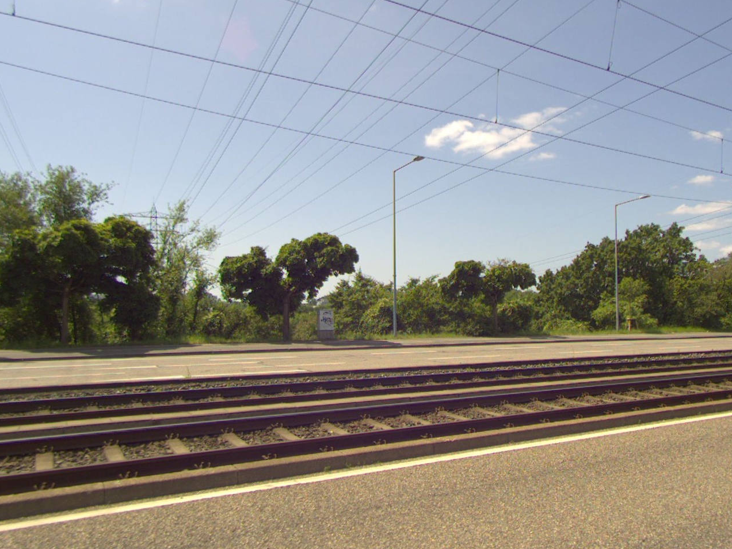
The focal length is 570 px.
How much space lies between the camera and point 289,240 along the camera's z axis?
25.5 metres

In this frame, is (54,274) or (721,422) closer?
(721,422)

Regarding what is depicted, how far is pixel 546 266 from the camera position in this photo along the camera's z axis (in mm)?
48385

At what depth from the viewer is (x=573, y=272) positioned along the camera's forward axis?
47.8 meters

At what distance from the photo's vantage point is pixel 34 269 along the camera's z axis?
2114 centimetres

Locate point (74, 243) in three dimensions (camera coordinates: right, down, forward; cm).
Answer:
(-1039, -103, 2037)

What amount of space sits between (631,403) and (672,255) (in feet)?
143

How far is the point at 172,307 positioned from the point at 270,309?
500 cm

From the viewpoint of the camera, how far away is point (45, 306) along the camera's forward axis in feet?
76.5

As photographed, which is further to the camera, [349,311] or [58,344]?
[349,311]

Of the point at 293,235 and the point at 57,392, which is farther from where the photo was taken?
the point at 293,235

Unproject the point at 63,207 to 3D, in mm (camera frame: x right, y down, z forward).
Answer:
(-13111, -2773, 24819)

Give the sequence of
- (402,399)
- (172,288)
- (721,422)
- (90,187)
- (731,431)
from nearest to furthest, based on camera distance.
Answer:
(731,431) → (721,422) → (402,399) → (90,187) → (172,288)

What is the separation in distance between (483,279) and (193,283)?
639 inches

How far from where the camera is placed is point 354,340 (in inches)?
950

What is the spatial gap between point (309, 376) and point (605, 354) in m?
9.81

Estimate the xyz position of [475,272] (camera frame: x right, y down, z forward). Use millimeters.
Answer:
(6226, -103, 32071)

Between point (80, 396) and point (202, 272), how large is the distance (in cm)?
2168

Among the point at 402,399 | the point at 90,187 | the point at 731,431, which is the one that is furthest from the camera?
the point at 90,187

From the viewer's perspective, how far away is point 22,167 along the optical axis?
987 inches

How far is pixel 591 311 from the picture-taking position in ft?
142

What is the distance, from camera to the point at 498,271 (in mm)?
33523

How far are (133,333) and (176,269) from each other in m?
3.55
